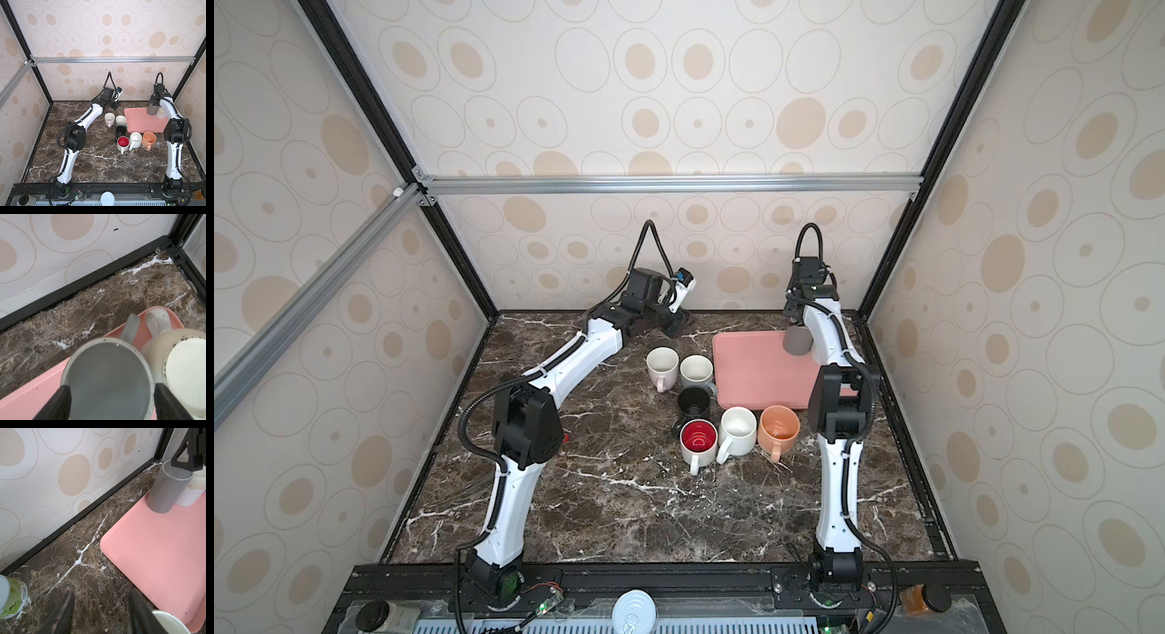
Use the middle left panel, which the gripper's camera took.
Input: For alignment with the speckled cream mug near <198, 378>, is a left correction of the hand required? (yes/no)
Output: No
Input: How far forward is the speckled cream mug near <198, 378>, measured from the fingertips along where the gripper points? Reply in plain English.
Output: The fingertips would draw even with the speckled cream mug near <198, 378> after a forward move of 2.7 cm.
